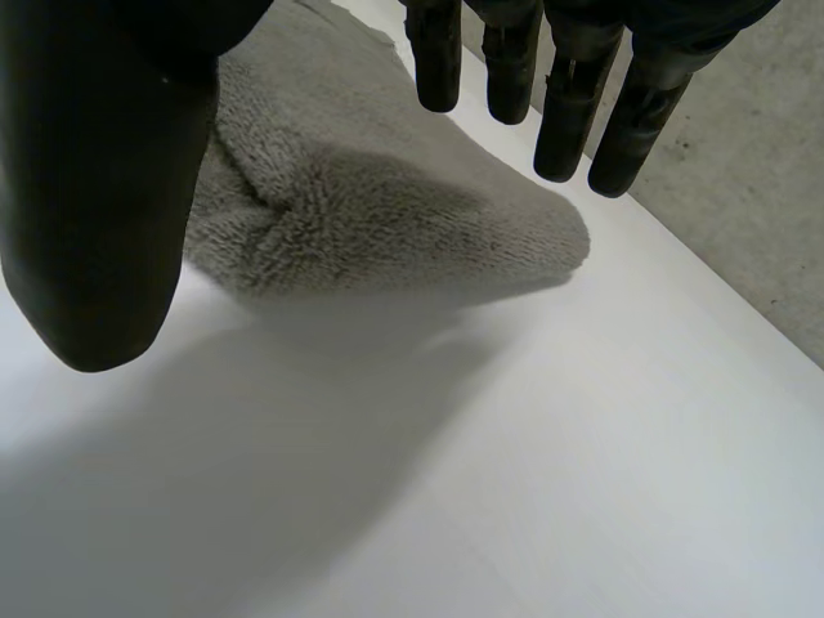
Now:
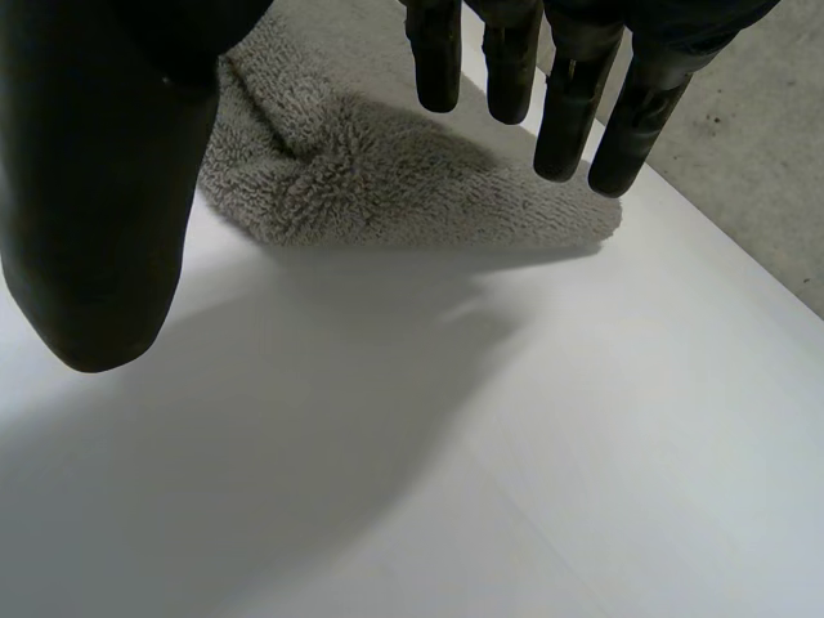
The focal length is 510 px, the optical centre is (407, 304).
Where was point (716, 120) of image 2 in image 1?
[685, 145]
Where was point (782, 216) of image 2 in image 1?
[749, 239]
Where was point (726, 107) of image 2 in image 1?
[694, 133]
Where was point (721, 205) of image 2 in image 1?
[691, 227]
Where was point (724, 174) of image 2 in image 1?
[693, 197]
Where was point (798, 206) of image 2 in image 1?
[764, 229]
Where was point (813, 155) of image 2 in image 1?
[776, 180]
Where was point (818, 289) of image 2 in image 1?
[783, 309]
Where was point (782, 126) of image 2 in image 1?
[747, 153]
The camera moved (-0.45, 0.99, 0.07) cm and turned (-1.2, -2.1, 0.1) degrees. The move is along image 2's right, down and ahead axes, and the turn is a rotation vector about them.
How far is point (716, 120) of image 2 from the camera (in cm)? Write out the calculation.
Match in image 1: (685, 145)
Lens distortion: small
With the camera's turn undone = (685, 145) rotated by (1.2, 2.1, -0.1) degrees = (711, 129)
Parallax in y = 129 - 120 = 9 px, too small to triangulate
Depth ≈ 54.2 cm
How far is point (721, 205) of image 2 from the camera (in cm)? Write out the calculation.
Match in image 1: (691, 227)
Lens distortion: small
With the camera's turn undone = (691, 227) rotated by (1.2, 2.1, -0.1) degrees = (717, 214)
Parallax in y = 214 - 205 = 9 px, too small to triangulate
Depth ≈ 56.1 cm
